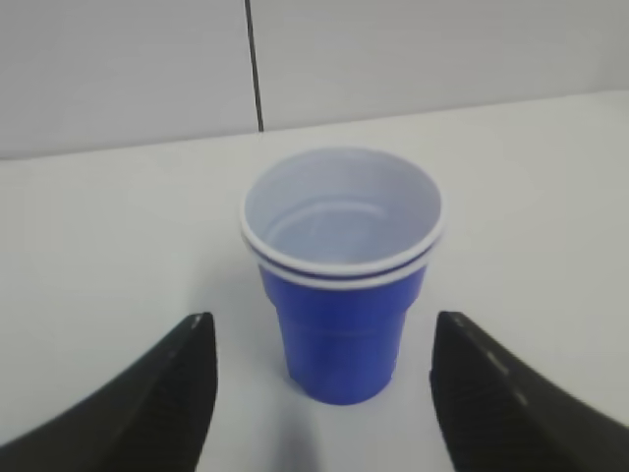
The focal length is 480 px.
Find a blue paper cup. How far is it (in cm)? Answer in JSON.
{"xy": [341, 223], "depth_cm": 21.0}
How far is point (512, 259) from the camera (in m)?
0.281
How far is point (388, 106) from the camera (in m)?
0.411
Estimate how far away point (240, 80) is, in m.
0.371
